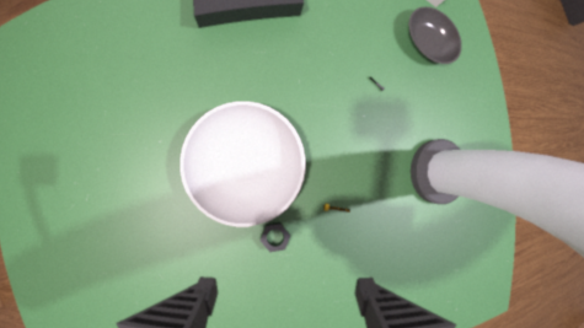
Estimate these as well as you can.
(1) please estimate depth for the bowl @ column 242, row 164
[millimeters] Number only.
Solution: 343
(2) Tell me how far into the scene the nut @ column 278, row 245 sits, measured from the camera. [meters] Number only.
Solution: 0.337
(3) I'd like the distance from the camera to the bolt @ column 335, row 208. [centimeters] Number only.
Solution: 35.1
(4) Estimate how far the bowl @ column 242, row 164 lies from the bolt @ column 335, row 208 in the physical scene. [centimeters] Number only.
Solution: 12.4
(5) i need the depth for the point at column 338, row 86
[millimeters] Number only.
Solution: 363
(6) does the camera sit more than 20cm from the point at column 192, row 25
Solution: Yep
